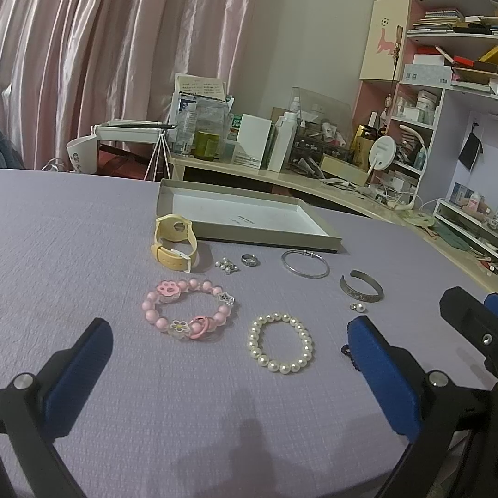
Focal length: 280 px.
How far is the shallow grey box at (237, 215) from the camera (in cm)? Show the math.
True span ~ 31.3 cm
Opposite edges: (156, 205), (332, 228)
Span in the image = sqrt((332 - 156)**2 + (228 - 205)**2) = 177 px
Depth = focal length * true span / span in the image = 280 * 31.3 / 177 = 49.5 cm
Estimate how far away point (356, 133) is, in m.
1.339
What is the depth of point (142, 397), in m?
0.170
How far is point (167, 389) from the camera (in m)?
0.181
